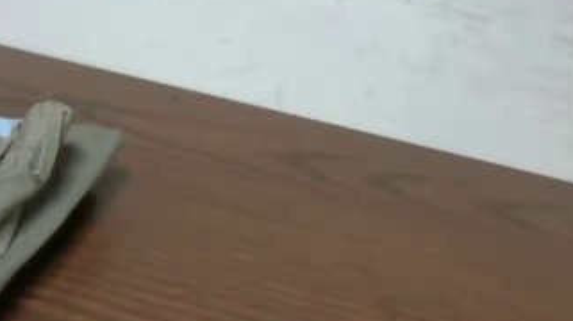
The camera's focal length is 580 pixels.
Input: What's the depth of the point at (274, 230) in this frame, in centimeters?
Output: approximately 43 centimeters
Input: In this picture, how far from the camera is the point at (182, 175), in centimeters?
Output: approximately 48 centimeters
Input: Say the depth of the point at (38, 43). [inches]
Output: approximately 25 inches
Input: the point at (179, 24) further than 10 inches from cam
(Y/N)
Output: Y
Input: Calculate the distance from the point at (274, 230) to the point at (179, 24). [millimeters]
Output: approximately 274 millimeters
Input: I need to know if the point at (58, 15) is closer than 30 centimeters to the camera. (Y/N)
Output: N
